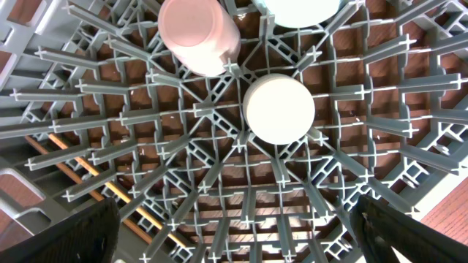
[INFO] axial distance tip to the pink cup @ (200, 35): 14 cm
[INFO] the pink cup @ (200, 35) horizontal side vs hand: left
